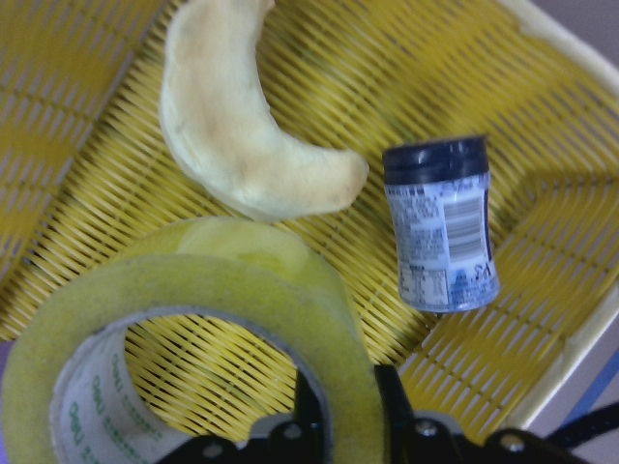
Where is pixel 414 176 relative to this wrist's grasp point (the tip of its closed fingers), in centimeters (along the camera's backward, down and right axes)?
(-3.9, -8.3, 3.4)

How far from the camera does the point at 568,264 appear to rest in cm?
21.5

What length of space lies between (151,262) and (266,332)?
36mm

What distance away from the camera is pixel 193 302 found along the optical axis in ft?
0.39

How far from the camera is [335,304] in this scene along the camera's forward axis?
129mm

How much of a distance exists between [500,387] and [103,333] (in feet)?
0.59

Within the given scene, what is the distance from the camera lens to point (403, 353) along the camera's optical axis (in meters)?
0.27

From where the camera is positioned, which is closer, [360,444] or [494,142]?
[360,444]

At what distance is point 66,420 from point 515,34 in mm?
216

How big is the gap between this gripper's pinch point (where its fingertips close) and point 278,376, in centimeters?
11.2

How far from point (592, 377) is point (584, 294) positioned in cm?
10.6

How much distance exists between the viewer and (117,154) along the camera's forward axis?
237 mm

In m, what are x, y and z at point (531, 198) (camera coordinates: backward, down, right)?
(-0.246, -0.019, 0.121)

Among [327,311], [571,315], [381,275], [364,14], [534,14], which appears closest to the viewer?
[327,311]

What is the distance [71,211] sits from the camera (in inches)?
9.49

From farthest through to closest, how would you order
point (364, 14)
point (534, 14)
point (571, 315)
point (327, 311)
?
1. point (364, 14)
2. point (571, 315)
3. point (534, 14)
4. point (327, 311)

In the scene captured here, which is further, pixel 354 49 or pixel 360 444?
pixel 354 49

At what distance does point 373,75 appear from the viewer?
231 mm

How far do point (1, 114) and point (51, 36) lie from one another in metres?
0.04

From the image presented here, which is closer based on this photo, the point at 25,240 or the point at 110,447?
the point at 110,447

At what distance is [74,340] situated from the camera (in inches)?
4.80

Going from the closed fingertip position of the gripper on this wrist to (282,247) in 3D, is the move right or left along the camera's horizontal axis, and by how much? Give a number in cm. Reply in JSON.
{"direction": "left", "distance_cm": 2.1}

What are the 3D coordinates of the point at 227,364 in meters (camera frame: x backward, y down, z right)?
(-0.262, 0.077, -0.048)

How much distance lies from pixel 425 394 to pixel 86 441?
17.3 centimetres

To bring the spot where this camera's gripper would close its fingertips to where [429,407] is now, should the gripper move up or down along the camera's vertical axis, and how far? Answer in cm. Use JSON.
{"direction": "down", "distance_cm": 3.6}

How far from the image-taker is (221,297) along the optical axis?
0.12m

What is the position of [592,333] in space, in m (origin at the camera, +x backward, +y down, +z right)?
(-0.192, 0.043, 0.121)
